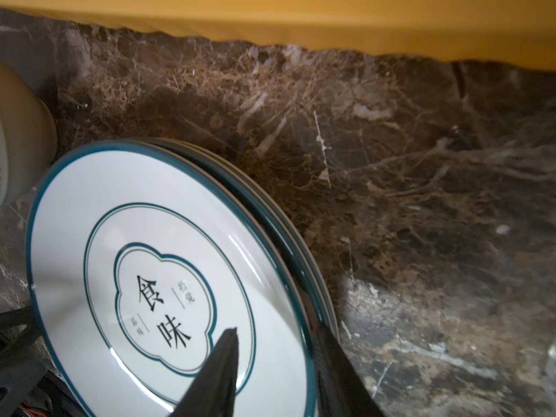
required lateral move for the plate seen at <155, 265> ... left
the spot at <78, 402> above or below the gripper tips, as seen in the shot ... below
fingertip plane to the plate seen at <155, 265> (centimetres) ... 5
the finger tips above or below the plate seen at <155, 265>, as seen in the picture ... below
